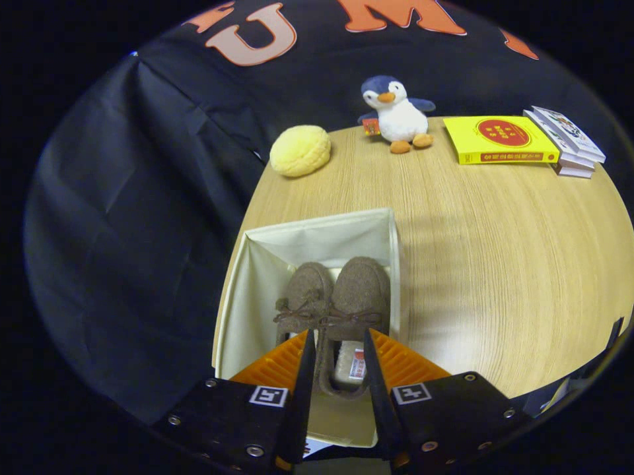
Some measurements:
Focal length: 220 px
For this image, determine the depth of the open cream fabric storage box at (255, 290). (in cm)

28.3 centimetres.

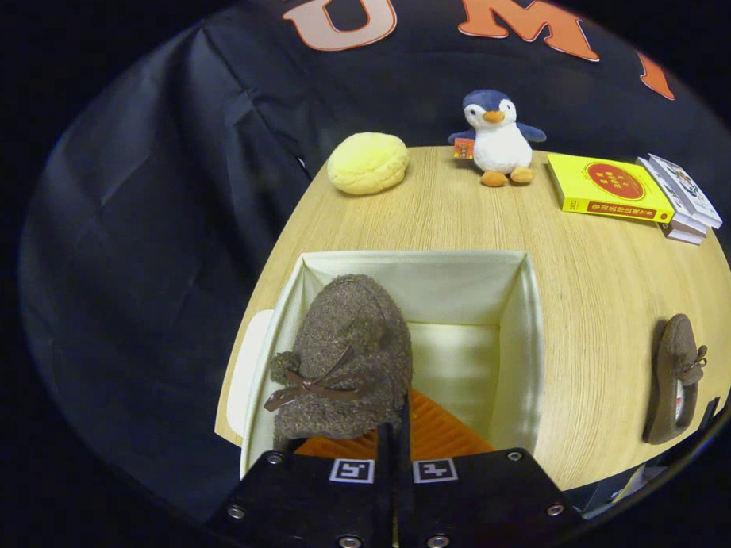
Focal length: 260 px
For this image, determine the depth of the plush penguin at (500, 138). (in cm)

38.0 centimetres.

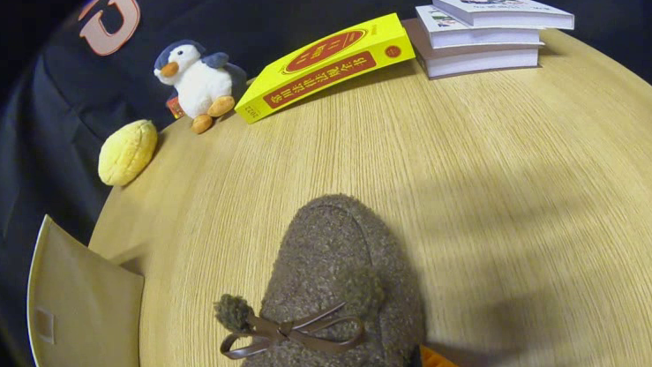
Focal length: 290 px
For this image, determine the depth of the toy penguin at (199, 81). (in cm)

48.2 centimetres.

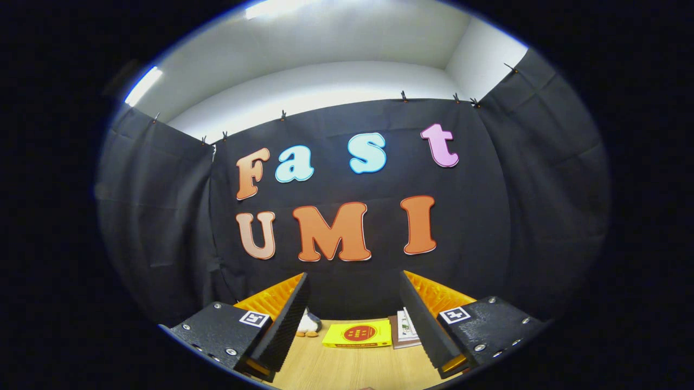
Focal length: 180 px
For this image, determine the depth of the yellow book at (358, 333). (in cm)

51.0 centimetres.

